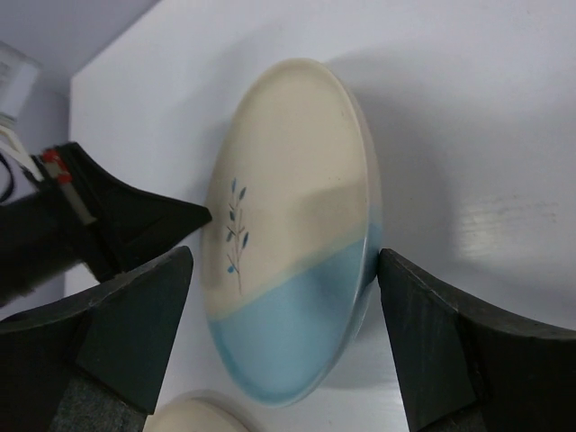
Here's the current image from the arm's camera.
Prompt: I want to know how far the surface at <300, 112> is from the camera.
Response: Approx. 21.3 cm.

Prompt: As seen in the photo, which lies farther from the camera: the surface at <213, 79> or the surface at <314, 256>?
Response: The surface at <213, 79>.

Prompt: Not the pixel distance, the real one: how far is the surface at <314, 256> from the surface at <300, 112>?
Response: Approx. 8.8 cm.

